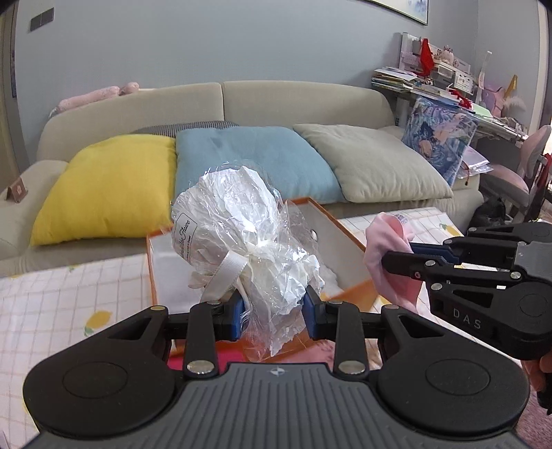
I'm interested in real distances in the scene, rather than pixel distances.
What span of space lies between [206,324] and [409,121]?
114.3 centimetres

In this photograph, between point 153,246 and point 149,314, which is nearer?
point 149,314

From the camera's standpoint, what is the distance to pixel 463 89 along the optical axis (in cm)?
122.3

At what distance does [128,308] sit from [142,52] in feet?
3.932

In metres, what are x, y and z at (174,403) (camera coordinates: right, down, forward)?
(-0.023, 0.039, 0.046)

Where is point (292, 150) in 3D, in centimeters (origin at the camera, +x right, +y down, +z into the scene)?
(4.1, -21.1, 66.0)

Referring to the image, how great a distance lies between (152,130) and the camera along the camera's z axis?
817mm

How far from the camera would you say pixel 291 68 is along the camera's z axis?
117.5 cm

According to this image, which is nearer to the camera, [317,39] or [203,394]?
[203,394]

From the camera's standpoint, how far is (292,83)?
1.109 m

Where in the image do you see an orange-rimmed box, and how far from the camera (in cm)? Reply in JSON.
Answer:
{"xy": [348, 235], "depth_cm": 38.2}

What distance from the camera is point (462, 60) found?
127.2 centimetres

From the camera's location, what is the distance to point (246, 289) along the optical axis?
12.3cm

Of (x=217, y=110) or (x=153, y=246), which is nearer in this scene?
(x=153, y=246)

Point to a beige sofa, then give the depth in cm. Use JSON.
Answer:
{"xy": [283, 100], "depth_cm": 110.9}

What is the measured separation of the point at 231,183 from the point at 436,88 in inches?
51.37

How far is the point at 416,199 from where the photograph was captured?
0.679 metres

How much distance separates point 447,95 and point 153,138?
1.283 metres

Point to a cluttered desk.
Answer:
(449, 86)

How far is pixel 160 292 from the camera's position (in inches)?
11.29
